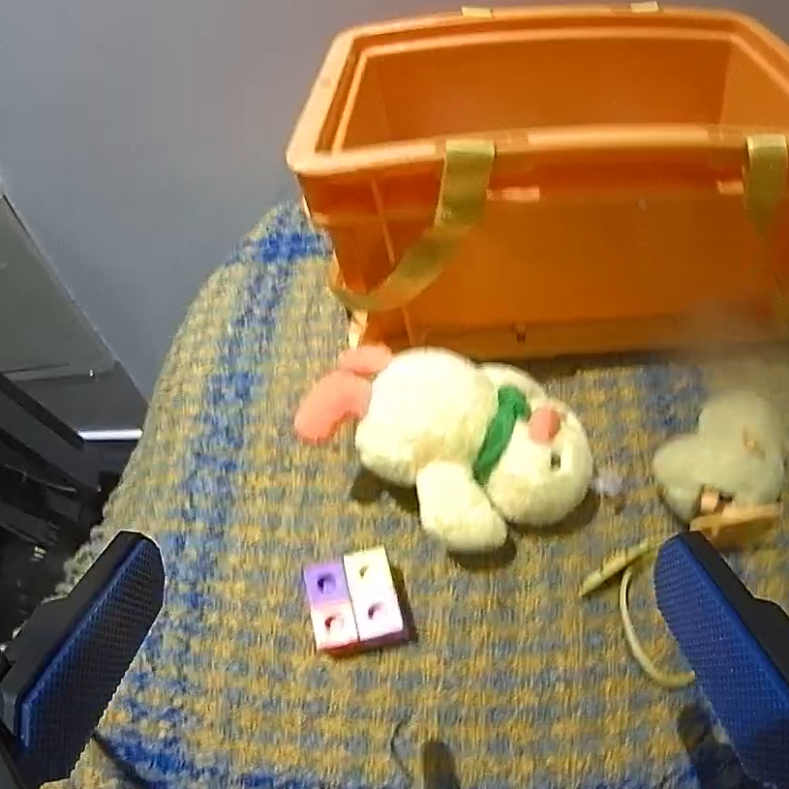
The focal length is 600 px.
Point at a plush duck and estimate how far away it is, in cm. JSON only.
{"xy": [488, 452], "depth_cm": 25.9}
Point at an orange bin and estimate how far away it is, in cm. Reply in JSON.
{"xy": [649, 172], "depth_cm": 24.0}
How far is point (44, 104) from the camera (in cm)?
43.4
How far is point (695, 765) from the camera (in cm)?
19.1
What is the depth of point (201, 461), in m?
0.328
